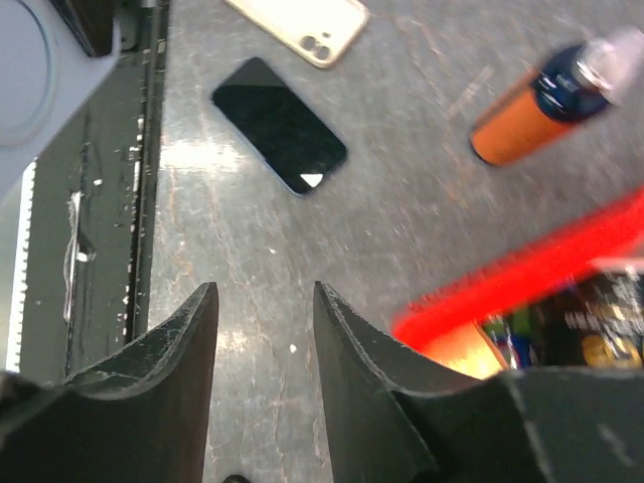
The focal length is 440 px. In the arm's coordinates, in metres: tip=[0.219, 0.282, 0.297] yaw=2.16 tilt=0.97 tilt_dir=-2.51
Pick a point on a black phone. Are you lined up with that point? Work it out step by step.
Black phone: pixel (301, 150)
Going straight down, the gripper lands at: (288, 283)
Gap right in the image ≈ 0.015 m
Gap up in the image ≈ 0.132 m
Image right, in the arm's axes = (cos(yaw), sin(yaw)) = (cos(2.16), sin(2.16)) = (-0.556, 0.831)
Image up, in the arm's axes = (-sin(yaw), cos(yaw)) = (-0.831, -0.556)
Move = gap right × image right + gap up × image up = 0.015 × (-0.556, 0.831) + 0.132 × (-0.831, -0.556) = (-0.118, -0.061) m
Target = tip + move = (0.219, 0.282) + (-0.118, -0.061) = (0.101, 0.221) m
Distance to move = √((-0.118)² + (-0.061)²) = 0.133 m
Lined up (within 0.02 m)? 0.133 ≥ 0.02, so no
